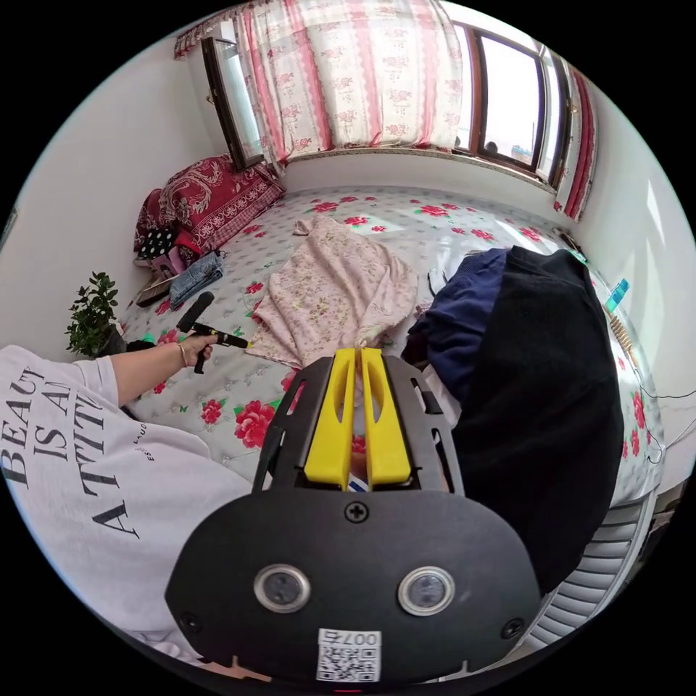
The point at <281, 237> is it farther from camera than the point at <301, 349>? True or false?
true
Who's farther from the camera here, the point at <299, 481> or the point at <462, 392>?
the point at <462, 392>
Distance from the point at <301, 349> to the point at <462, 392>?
approx. 47.6 cm
